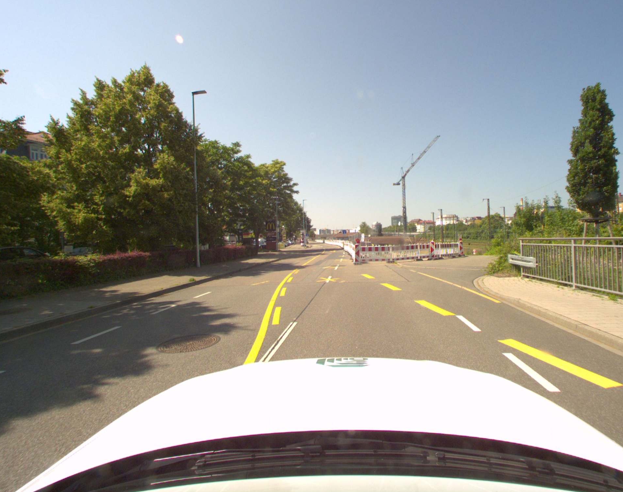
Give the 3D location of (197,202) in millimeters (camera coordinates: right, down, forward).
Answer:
(-6521, -2525, 18931)

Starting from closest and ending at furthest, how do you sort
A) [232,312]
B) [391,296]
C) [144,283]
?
[232,312] → [391,296] → [144,283]

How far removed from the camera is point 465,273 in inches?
476

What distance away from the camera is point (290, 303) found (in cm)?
763

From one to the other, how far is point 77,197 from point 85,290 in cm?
814

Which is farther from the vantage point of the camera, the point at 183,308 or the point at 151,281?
the point at 151,281

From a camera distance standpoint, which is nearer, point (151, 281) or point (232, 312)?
point (232, 312)

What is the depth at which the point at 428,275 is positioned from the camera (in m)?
12.0

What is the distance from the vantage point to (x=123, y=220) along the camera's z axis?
16.7 m

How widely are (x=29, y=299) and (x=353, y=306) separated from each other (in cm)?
886

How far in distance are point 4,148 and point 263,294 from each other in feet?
25.4

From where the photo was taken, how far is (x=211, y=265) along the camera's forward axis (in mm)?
20929

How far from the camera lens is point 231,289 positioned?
10549 millimetres

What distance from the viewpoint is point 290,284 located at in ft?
35.8

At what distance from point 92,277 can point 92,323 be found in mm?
5782

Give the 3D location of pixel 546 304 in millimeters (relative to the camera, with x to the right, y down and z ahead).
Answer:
(4681, 1146, 5961)

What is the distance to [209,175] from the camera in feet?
65.8

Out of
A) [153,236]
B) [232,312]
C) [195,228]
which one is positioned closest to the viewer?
[232,312]

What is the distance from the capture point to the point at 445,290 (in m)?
8.59

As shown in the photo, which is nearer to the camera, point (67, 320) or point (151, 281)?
point (67, 320)

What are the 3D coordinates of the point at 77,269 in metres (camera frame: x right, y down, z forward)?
(-7.64, 0.76, 11.18)

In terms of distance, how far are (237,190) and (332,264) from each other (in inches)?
699

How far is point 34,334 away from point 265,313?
13.6ft
